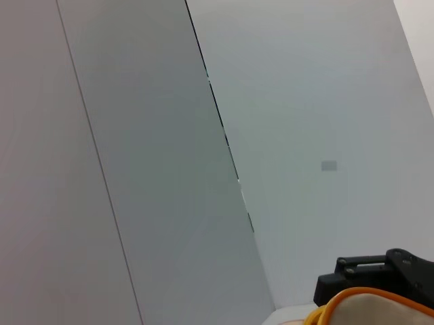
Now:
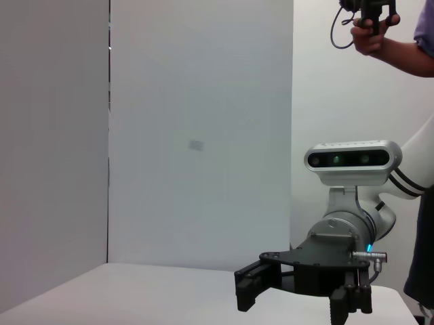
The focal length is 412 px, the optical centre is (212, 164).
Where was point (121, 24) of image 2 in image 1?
[219, 73]
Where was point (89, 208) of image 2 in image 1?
[242, 258]
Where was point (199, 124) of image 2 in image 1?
[325, 143]
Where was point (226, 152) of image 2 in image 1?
[365, 162]
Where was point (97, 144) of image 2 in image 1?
[230, 193]
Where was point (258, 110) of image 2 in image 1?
[387, 108]
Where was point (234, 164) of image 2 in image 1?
[378, 172]
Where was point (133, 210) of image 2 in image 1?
[284, 248]
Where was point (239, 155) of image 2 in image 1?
[380, 162]
